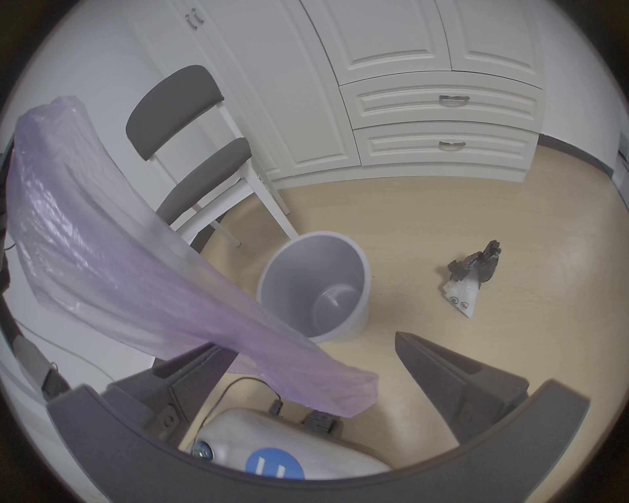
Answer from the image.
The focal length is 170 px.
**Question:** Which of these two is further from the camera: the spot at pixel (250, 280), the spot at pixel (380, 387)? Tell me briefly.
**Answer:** The spot at pixel (250, 280) sits farther back.

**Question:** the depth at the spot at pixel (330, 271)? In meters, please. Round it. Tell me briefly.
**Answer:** Estimated at 0.47 meters.

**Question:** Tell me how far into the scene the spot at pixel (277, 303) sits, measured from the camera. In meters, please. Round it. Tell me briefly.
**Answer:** The spot at pixel (277, 303) sits about 0.38 meters away.

